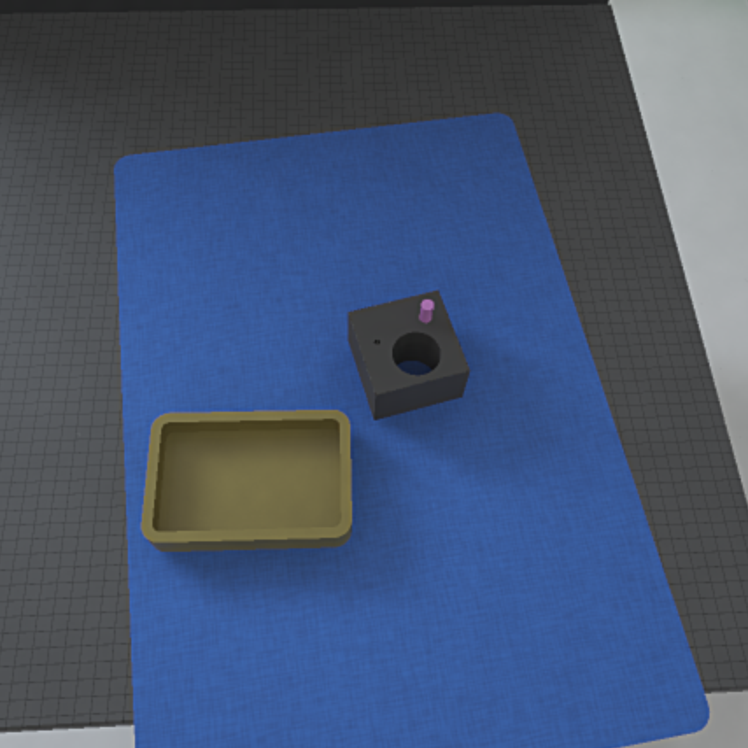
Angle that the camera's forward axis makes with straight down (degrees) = 26
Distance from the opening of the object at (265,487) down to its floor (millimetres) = 21
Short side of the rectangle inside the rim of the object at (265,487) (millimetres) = 92
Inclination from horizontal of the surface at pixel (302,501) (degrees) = 0
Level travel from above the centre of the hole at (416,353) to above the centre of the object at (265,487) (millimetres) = 168
